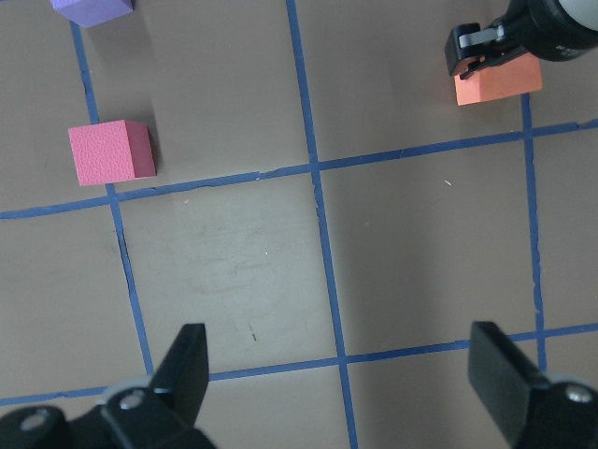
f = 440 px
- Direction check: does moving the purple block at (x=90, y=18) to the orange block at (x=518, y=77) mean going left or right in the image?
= right
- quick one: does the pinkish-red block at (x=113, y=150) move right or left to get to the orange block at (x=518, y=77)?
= right
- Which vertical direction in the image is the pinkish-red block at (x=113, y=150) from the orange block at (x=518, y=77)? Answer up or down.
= down
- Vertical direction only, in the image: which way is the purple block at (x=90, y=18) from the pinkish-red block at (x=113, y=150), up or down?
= up
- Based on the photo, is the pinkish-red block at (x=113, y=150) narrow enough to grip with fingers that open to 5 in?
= yes
